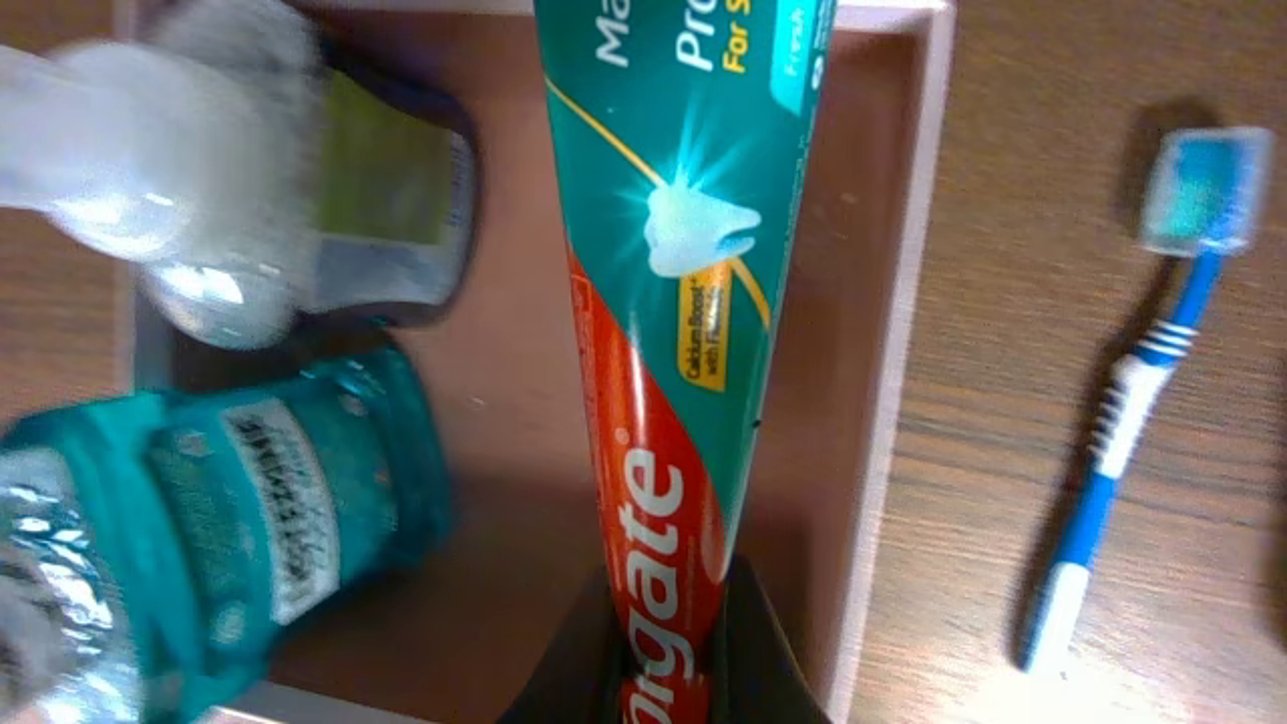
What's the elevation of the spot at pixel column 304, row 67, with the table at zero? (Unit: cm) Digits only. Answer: 10.0
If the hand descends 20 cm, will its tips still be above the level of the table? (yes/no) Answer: No.
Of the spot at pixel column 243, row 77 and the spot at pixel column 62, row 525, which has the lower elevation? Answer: spot at pixel column 243, row 77
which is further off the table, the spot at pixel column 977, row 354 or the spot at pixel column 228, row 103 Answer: spot at pixel column 228, row 103
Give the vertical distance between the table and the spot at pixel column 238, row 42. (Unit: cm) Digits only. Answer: 10.4
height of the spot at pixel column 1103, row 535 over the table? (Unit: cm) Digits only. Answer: 0.0
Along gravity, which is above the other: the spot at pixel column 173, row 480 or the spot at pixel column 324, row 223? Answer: spot at pixel column 173, row 480
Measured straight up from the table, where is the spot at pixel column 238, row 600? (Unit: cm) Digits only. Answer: 10.9
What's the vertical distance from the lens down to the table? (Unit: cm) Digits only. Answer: 23.6
